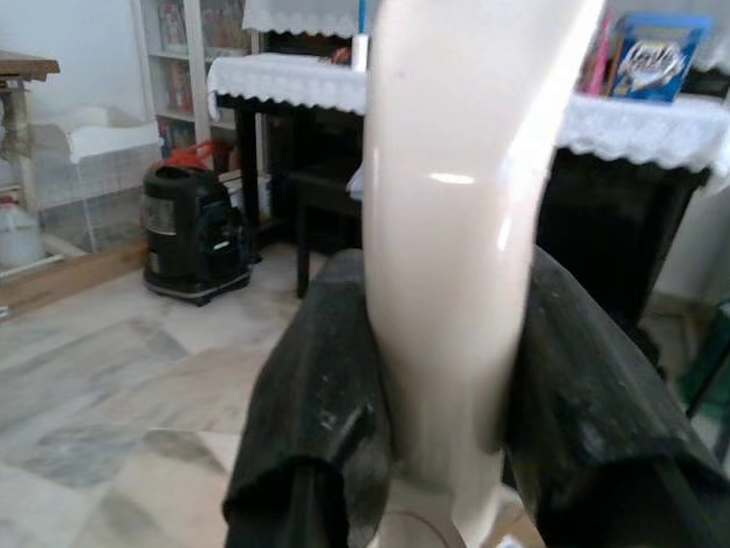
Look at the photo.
viewer distance to the spot at [594, 141]	1.018 m
estimated 3D distance, the spot at [525, 370] to the spot at [54, 439]	1.215 m
the spot at [525, 370] distance to camera	0.062 m
z offset the spot at [171, 425] from the spot at [23, 507]	0.182 m
